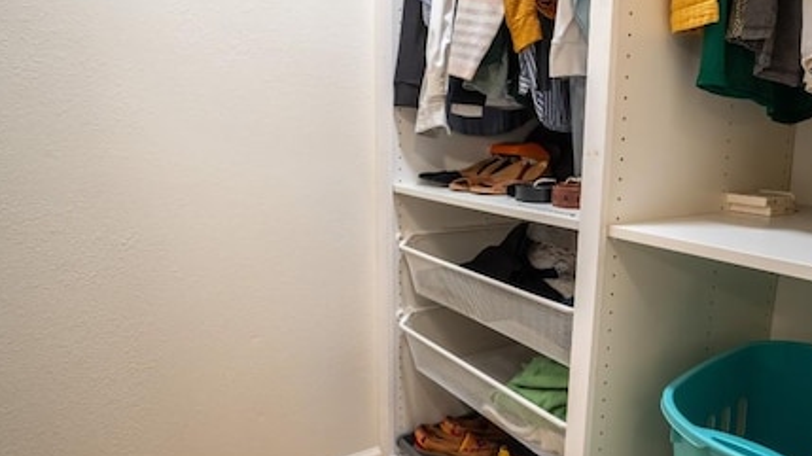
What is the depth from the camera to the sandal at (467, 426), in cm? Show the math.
Edge pixels: (436, 426), (505, 434)
Physical span across the view ≈ 19.8 cm
Span in pixels = √((505 - 436)² + (434 - 426)²) = 69 px
Focal length ≈ 550 px
Distance = focal length × physical span / span in pixels = 550 × 19.8 / 69 = 157.8 cm
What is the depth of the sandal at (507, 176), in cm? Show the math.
Edge pixels: (473, 193), (544, 161)
Physical span across the view ≈ 17.5 cm
Span in pixels = √((544 - 473)² + (193 - 161)²) = 78 px
Distance = focal length × physical span / span in pixels = 550 × 17.5 / 78 = 123.4 cm
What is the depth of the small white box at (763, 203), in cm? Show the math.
Edge pixels: (723, 203), (794, 203)
Physical span across the view ≈ 12.2 cm
Span in pixels = 794 - 723 = 71 px
Distance = focal length × physical span / span in pixels = 550 × 12.2 / 71 = 94.5 cm
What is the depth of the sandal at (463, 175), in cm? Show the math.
Edge pixels: (422, 182), (517, 158)
Physical span across the view ≈ 24.3 cm
Span in pixels = √((517 - 422)² + (182 - 158)²) = 98 px
Distance = focal length × physical span / span in pixels = 550 × 24.3 / 98 = 136.4 cm
